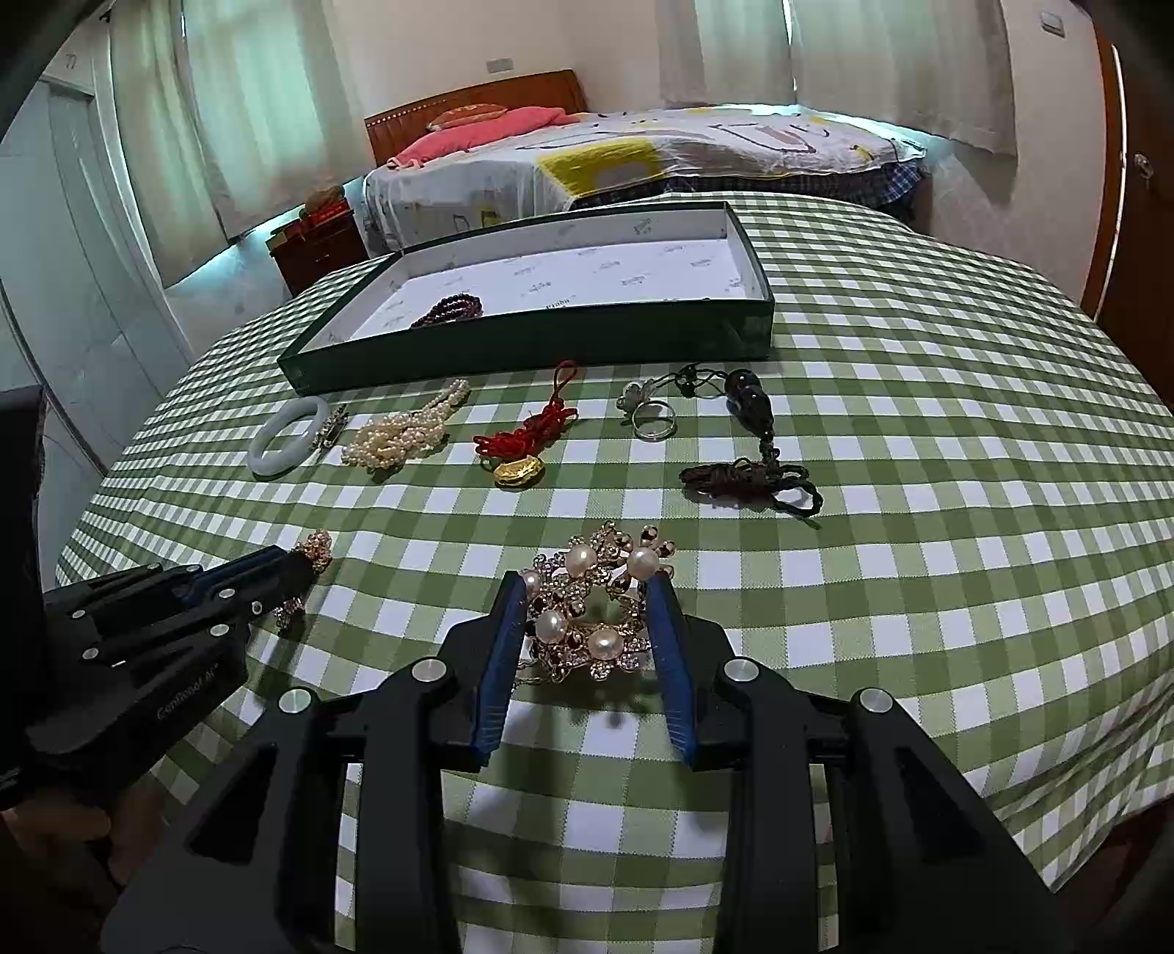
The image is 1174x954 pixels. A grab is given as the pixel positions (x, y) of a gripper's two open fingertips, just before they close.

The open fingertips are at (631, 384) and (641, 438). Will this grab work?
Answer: Yes

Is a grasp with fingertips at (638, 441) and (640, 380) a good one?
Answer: Yes

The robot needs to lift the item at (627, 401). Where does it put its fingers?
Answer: [[638, 378], [638, 445]]

